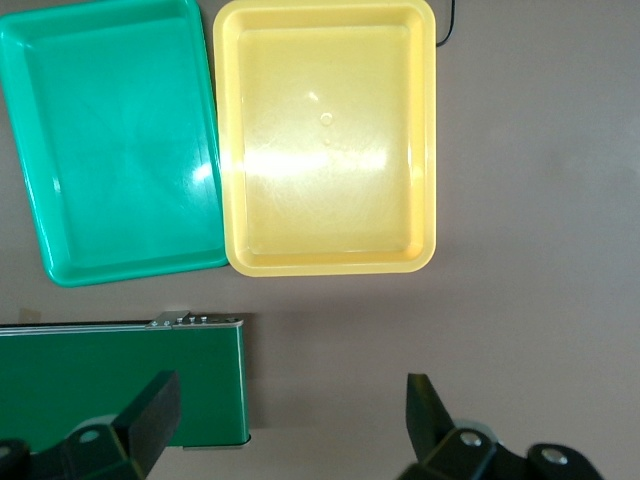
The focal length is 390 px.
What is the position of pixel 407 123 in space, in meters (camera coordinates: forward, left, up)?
(0.494, -0.109, 0.151)

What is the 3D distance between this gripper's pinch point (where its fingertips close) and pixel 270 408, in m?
0.42

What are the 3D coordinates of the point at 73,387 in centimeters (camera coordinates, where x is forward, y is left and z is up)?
(46.5, 30.2, -17.7)

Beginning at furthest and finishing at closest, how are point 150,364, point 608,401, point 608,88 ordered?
point 608,401
point 608,88
point 150,364

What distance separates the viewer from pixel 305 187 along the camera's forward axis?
19.90 inches

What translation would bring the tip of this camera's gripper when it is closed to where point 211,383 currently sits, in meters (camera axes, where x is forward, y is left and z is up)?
(0.302, 0.123, -0.112)

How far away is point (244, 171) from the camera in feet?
1.65

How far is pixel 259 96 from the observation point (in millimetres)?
492

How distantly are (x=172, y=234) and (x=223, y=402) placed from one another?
22.5 centimetres

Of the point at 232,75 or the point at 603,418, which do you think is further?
the point at 603,418

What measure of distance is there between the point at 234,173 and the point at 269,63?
0.480 ft

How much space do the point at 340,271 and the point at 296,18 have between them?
315mm

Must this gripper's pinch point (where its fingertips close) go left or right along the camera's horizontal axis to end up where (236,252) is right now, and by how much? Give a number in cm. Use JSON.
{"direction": "left", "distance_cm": 9.8}

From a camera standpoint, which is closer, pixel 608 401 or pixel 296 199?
pixel 296 199

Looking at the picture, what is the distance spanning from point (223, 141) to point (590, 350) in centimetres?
56.8

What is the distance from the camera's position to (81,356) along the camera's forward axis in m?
0.46

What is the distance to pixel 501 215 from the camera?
511 mm

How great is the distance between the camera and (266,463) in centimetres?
55.3

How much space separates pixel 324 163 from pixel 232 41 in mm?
186

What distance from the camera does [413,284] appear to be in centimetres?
52.1

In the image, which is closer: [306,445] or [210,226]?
[210,226]

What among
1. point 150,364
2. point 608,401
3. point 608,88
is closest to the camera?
point 150,364

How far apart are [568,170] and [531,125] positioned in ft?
0.26

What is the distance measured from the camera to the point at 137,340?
459 millimetres

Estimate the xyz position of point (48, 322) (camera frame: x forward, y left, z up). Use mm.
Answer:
(530, 380, -112)

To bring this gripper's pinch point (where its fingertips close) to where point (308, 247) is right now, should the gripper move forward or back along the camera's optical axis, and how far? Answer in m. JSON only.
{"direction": "forward", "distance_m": 0.351}

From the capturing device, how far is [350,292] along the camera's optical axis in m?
0.52
